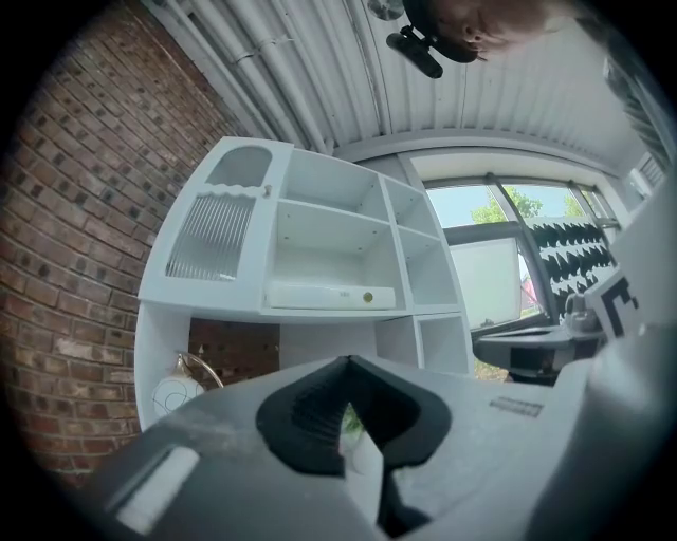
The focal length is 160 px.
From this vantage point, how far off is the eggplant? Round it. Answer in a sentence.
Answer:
I can't find the eggplant in this picture.
